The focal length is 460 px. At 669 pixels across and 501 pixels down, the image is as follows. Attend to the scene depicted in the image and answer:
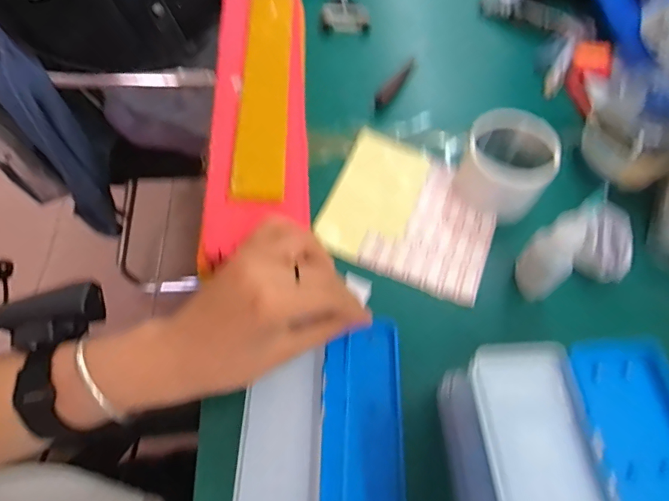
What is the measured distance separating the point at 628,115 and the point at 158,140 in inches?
27.06

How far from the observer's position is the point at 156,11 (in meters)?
0.69

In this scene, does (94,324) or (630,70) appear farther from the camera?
(630,70)

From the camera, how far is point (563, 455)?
23.7cm

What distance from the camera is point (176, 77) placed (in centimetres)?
68.3

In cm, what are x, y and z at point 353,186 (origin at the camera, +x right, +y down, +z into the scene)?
(1.8, -6.1, 43.6)

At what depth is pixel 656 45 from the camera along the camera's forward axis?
0.44 m

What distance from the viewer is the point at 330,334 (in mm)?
324

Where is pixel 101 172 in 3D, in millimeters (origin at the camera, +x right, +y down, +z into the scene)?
(-425, -142, 832)

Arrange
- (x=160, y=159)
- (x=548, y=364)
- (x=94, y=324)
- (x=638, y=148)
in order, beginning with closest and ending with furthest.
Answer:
1. (x=548, y=364)
2. (x=94, y=324)
3. (x=638, y=148)
4. (x=160, y=159)

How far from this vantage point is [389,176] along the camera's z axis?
17.63 inches

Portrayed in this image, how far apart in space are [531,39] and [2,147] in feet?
2.66

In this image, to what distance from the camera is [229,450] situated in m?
0.31

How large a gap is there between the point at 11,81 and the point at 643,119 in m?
0.76

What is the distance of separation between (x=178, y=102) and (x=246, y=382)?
574 mm

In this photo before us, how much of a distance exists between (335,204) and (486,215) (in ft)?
0.45

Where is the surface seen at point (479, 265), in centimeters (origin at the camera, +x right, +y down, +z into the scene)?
(12.6, 1.3, 39.8)

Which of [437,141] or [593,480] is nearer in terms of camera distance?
[593,480]

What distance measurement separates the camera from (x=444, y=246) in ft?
1.33

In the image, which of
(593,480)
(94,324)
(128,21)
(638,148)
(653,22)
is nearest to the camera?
(593,480)

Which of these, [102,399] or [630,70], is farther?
[630,70]

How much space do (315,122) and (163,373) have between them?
0.29 metres

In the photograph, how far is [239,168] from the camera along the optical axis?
37.2 centimetres
